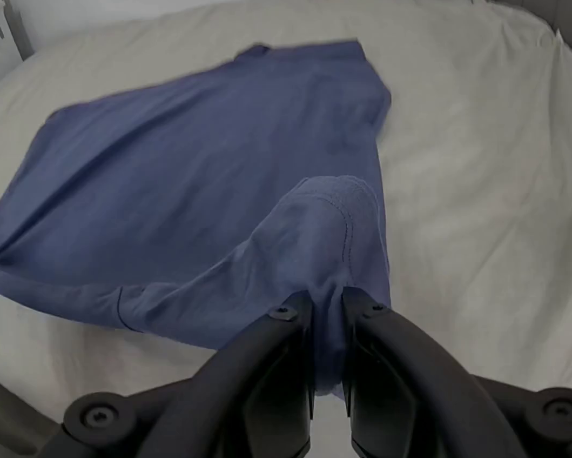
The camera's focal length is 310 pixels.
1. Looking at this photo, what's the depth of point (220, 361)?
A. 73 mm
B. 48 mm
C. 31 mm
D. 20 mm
A.
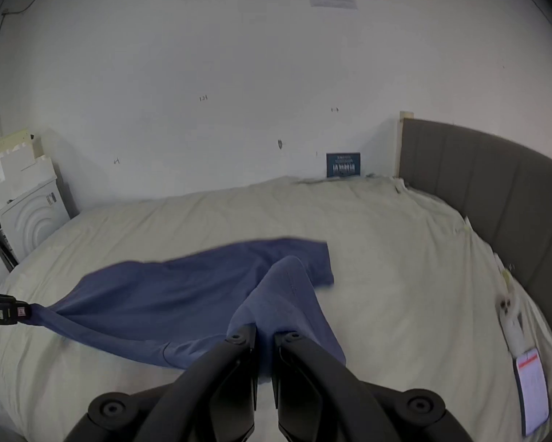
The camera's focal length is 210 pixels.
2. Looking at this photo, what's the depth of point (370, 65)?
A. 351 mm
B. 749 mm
B.
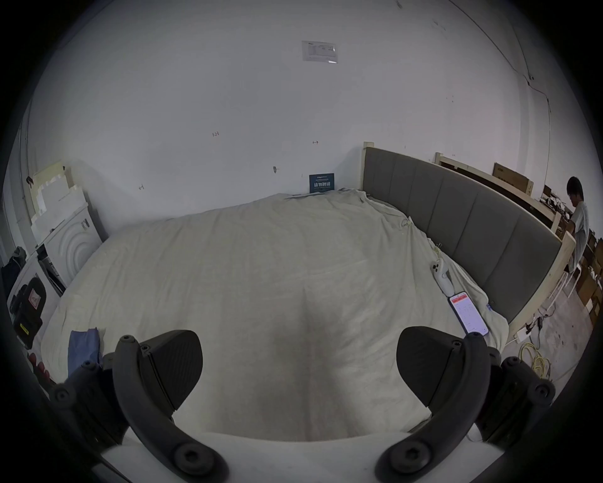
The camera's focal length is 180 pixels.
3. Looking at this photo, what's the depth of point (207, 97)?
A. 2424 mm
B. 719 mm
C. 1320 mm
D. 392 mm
B.
